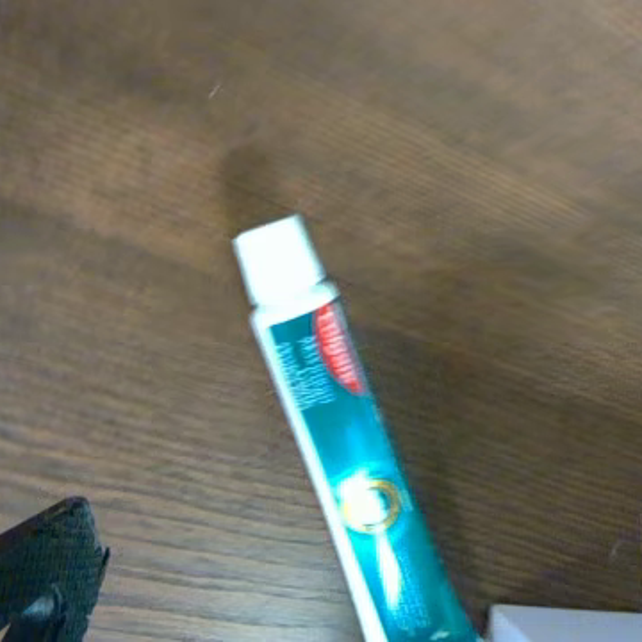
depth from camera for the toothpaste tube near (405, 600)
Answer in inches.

6.3

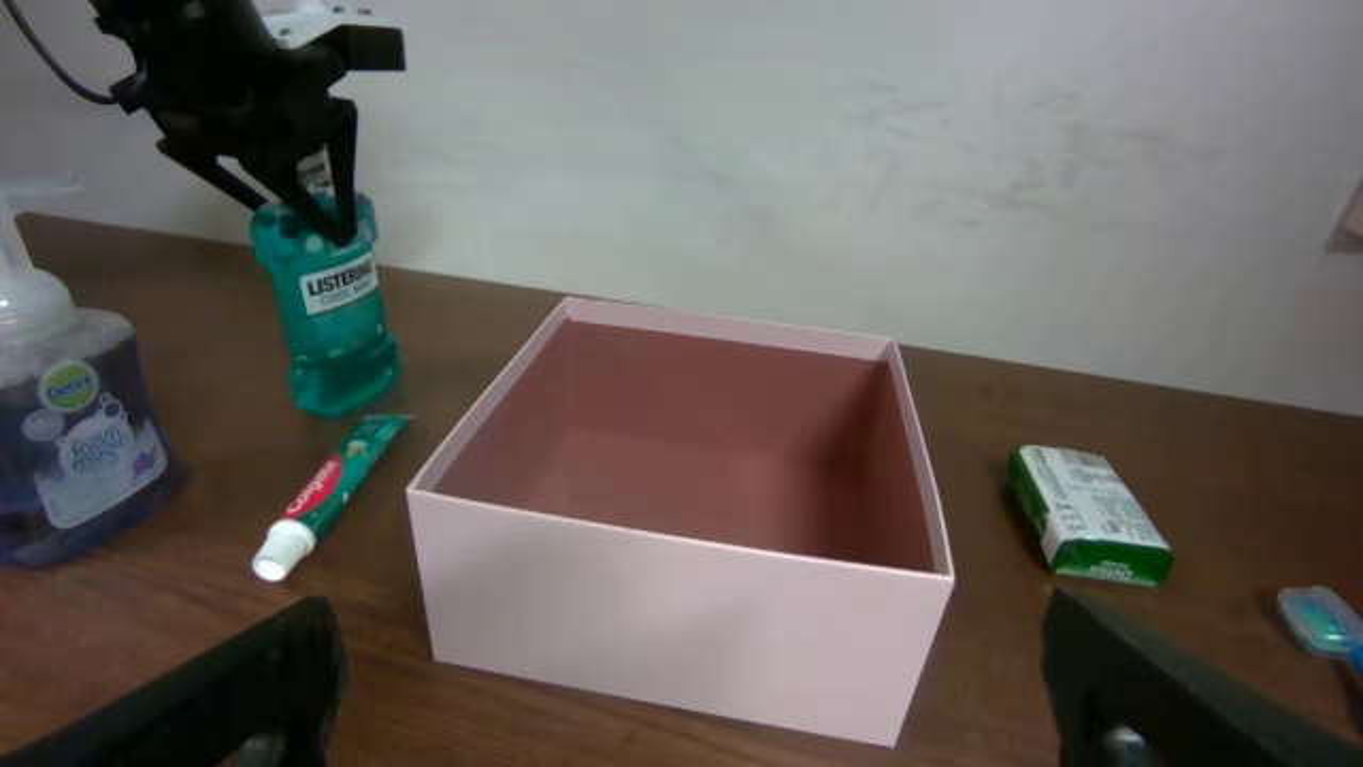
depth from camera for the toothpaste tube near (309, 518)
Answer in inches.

13.3

